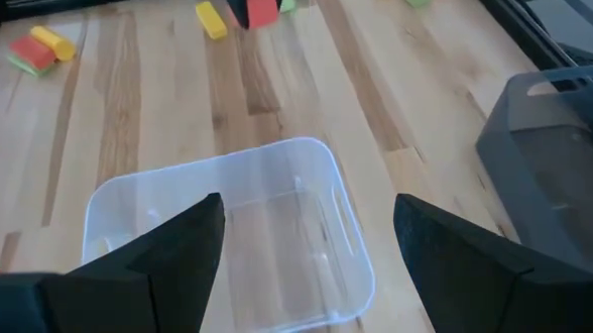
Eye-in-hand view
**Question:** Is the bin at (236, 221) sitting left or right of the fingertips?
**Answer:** From what I can see, left.

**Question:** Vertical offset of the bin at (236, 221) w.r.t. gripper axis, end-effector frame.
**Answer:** That's 11.9cm down, gripper frame.

